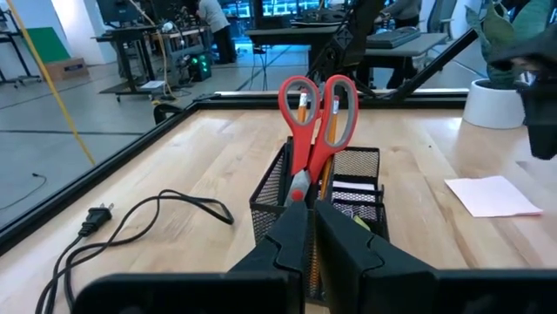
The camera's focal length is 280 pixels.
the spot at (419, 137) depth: 0.52 metres
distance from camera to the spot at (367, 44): 1.04 metres
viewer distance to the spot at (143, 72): 4.01 metres
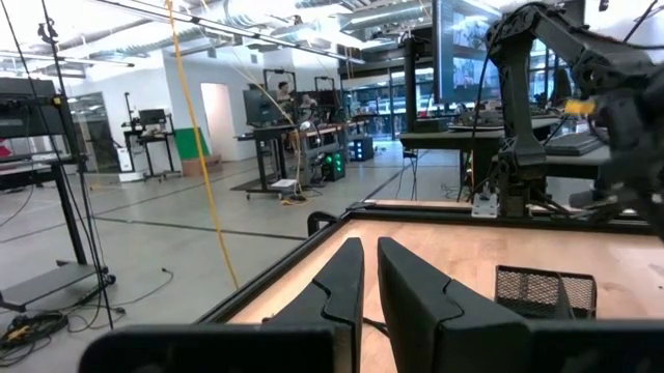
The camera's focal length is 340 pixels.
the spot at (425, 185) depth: 3.92 metres
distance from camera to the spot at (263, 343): 0.03 metres
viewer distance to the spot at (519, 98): 0.65 metres
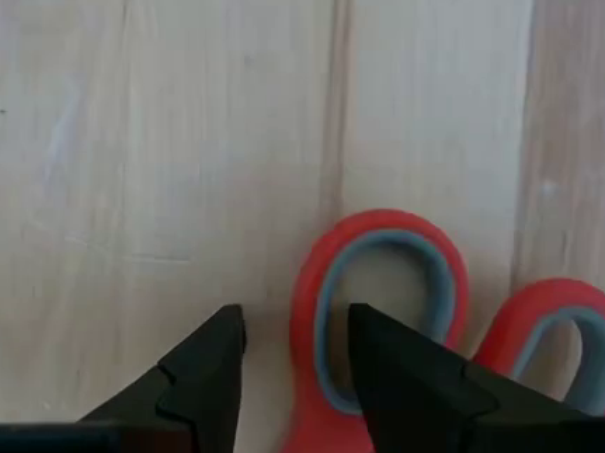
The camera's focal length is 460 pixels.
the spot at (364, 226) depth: 0.11 metres
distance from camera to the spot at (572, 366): 0.13 metres
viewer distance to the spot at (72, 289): 0.11 metres
